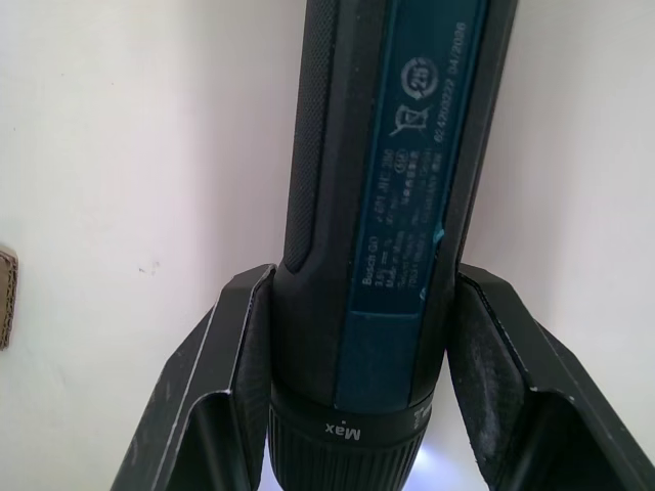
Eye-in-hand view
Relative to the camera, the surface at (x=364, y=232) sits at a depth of 7 centimetres.
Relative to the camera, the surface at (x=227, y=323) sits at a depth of 7 centimetres.
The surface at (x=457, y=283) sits 8 centimetres from the camera.
